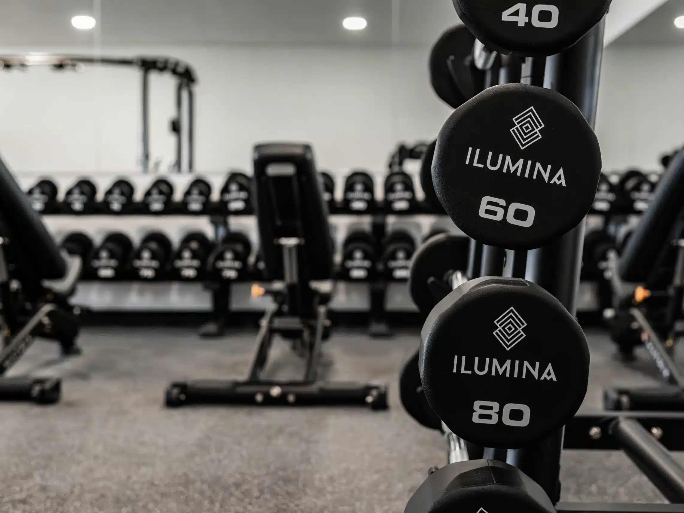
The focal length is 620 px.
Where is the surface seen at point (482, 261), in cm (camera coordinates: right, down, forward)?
(25, 1, 111)

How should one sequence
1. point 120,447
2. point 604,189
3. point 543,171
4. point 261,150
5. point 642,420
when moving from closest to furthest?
point 543,171 < point 642,420 < point 120,447 < point 261,150 < point 604,189

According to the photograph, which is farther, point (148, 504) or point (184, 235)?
point (184, 235)

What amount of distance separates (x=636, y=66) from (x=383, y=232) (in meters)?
2.26

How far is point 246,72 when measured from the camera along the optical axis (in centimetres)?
501

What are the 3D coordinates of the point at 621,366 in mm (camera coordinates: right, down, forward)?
(1368, 539, 3040)

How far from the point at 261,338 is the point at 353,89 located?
2.92 m

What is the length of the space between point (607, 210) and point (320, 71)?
246cm

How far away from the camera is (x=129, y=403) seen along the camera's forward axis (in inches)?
93.7

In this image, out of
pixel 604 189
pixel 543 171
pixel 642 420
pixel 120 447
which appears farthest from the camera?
pixel 604 189

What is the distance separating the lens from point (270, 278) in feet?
9.08

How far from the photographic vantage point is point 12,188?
2467mm

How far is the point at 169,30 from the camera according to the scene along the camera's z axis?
4.98 m

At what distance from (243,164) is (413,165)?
136cm

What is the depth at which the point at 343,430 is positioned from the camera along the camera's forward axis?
2.08 meters

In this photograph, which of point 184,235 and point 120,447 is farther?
point 184,235

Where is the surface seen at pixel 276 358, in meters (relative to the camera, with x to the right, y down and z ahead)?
(-0.34, 0.52, 3.19)

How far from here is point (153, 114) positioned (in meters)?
5.04

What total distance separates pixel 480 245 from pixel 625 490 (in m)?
0.82

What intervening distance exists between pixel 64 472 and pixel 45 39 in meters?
4.43

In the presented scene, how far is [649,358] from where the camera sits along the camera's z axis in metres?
3.24

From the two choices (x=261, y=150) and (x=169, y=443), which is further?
(x=261, y=150)

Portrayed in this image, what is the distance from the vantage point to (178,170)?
4.81 m
